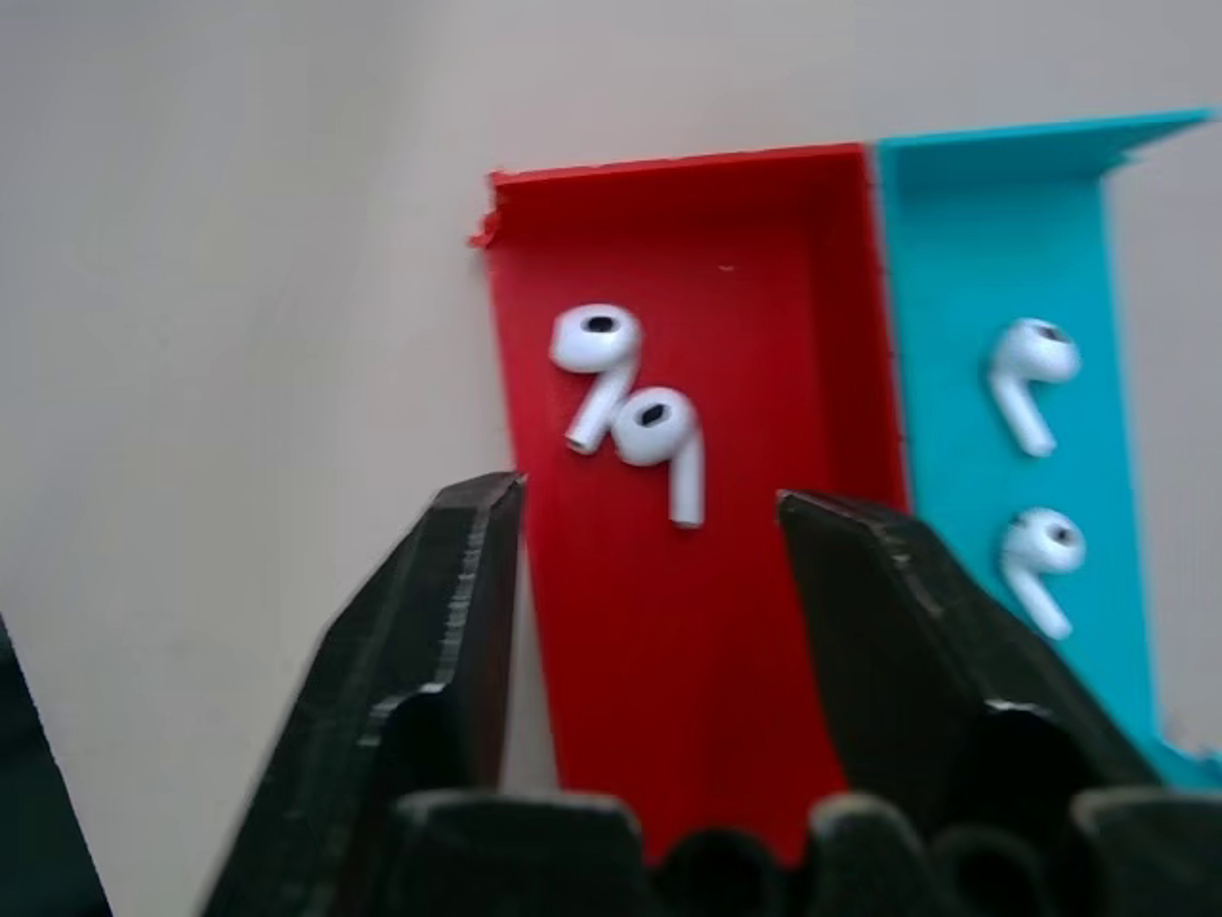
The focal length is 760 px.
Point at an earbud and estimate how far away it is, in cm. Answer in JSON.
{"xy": [655, 428], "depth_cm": 15.6}
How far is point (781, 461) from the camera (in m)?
0.165
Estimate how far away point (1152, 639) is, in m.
0.173
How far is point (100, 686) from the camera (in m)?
0.147
